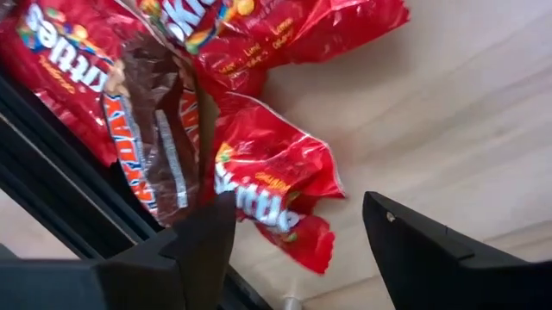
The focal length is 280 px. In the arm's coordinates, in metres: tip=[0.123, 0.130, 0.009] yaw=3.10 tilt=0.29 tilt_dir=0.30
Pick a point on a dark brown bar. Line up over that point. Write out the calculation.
Dark brown bar: at (161, 129)
Spot straight below the gripper: (305, 201)
Offset right in the picture ≈ -0.057 m
Offset up in the picture ≈ 0.028 m
Picture right, in the arm's axes = (cos(yaw), sin(yaw)) = (cos(3.10), sin(3.10)) = (-0.999, 0.042)
Picture up, in the arm's axes = (-sin(yaw), cos(yaw)) = (-0.042, -0.999)
Move = offset right × picture right + offset up × picture up = -0.057 × (-0.999, 0.042) + 0.028 × (-0.042, -0.999) = (0.056, -0.030) m
New position = tip + move = (0.123, 0.130) + (0.056, -0.030) = (0.179, 0.100) m
Length of the move = √(0.056² + (-0.030)²) = 0.064 m
Lined up to begin with (within 0.02 m)? 0.064 ≥ 0.02, so no
